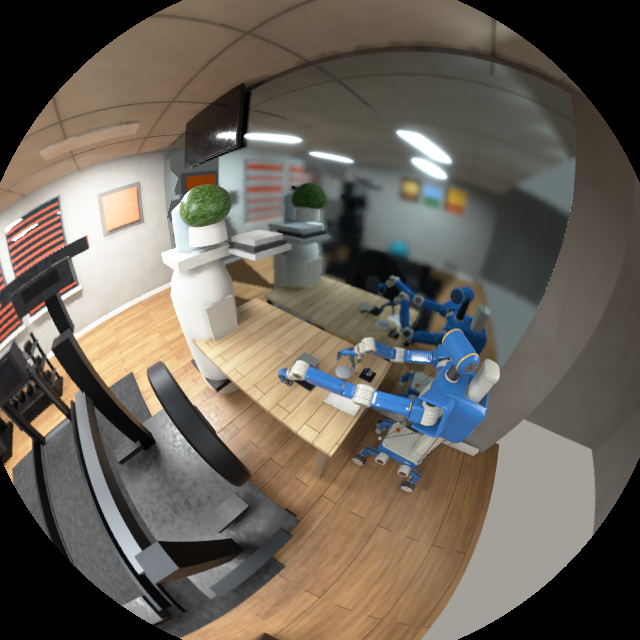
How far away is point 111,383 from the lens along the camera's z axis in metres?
1.665

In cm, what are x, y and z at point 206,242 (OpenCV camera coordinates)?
(-71.7, -48.9, 113.0)

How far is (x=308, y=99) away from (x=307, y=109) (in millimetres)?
88

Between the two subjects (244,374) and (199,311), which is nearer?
(244,374)

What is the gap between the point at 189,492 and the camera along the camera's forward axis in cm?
93.9

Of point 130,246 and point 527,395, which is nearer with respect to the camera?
point 527,395

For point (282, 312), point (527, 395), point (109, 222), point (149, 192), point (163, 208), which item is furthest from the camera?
point (163, 208)

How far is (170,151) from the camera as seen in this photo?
80.34 inches

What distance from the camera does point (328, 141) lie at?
982 mm

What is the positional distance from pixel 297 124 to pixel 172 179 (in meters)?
2.804

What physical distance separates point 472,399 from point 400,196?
1.112 m

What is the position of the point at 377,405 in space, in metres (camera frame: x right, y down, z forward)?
(0.256, 0.380, 0.857)

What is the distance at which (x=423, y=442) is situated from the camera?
3.641ft

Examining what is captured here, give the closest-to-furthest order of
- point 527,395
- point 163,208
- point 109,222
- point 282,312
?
point 527,395 < point 282,312 < point 109,222 < point 163,208

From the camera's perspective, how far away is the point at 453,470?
1.297m

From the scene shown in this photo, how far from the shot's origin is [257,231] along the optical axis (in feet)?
4.790

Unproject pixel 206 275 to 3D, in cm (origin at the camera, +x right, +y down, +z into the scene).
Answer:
(-80.2, -31.5, 131.3)

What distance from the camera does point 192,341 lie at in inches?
59.37

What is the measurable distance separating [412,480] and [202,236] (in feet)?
7.545

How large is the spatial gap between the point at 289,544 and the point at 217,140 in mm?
3501

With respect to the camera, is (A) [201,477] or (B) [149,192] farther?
(B) [149,192]

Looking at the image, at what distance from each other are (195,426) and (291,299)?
1359 mm

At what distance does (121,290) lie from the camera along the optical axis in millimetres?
2836
